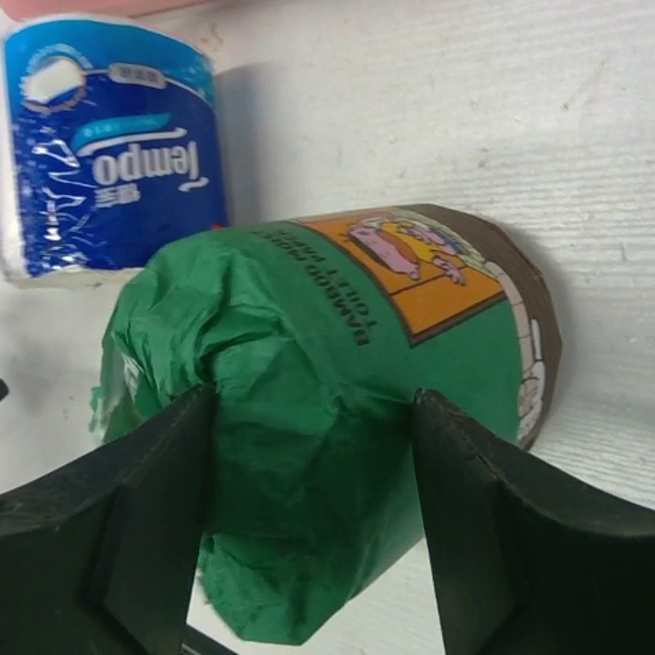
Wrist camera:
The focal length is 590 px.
Q: Distance, please: fingertips to the green-wrapped roll. (in cm)
A: roughly 2.5 cm
